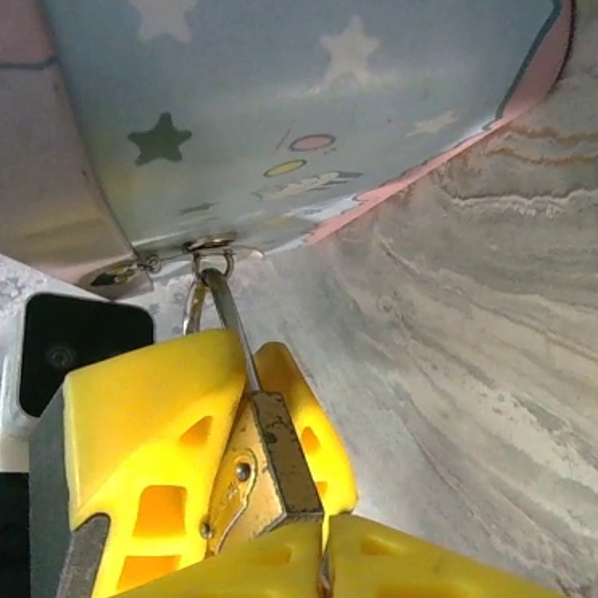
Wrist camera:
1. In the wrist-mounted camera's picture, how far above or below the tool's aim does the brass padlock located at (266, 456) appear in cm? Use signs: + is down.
-0.6
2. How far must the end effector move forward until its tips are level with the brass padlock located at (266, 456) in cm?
1.4
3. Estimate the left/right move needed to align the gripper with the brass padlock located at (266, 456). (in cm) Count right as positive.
-1.0
